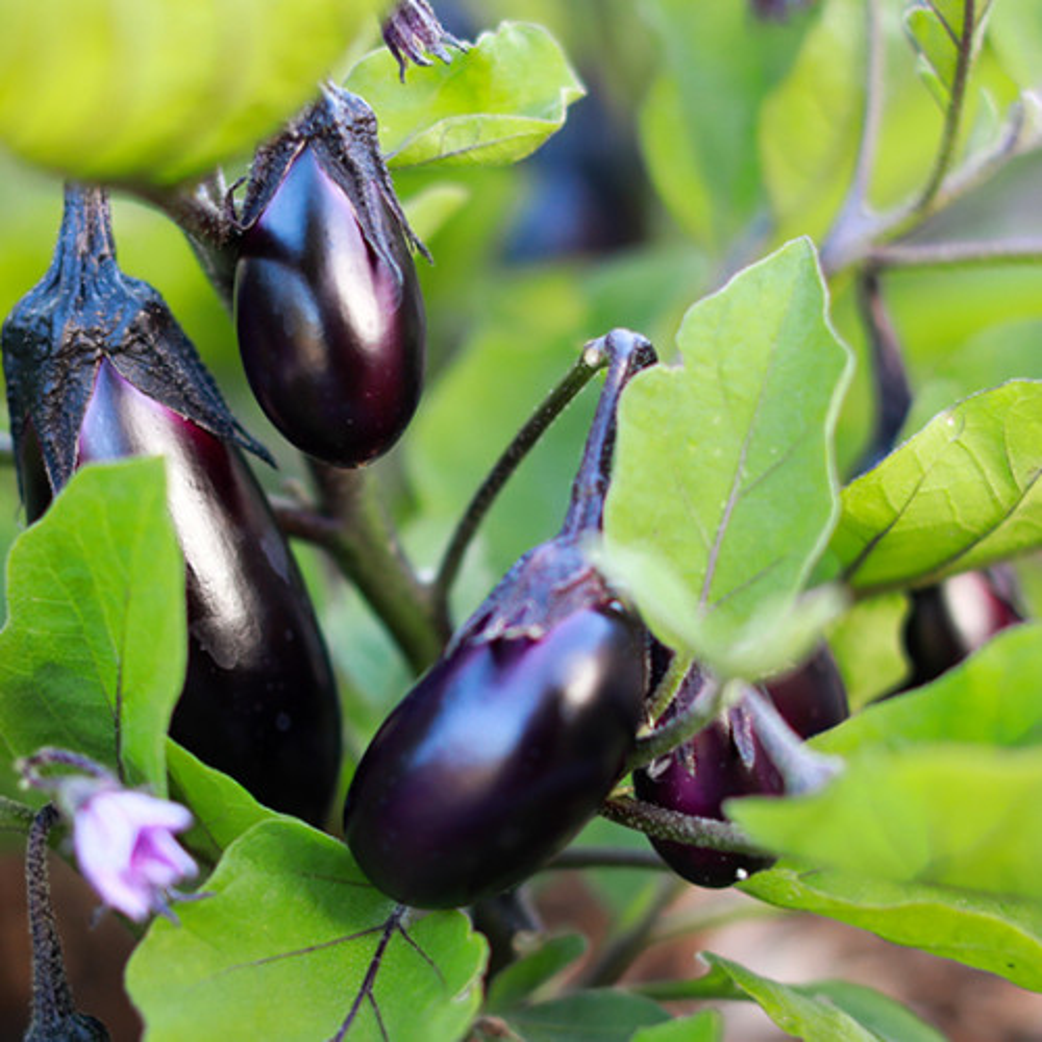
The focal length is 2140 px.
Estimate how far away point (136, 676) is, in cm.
38.7
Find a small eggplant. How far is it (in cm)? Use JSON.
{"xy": [511, 715], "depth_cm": 36.1}
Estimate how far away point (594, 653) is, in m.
0.365
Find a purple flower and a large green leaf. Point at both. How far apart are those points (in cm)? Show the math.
Purple flower: pixel (115, 832), depth ≈ 36.6 cm
Large green leaf: pixel (734, 449), depth ≈ 38.1 cm
Offset across the image ≈ 12.6 cm
Depth offset = 38.1 - 36.6 = 1.5 cm
Distance = √(offset across the image² + depth offset²) = √(12.6² + 1.5²) = 12.7 cm
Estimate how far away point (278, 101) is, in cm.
33.8
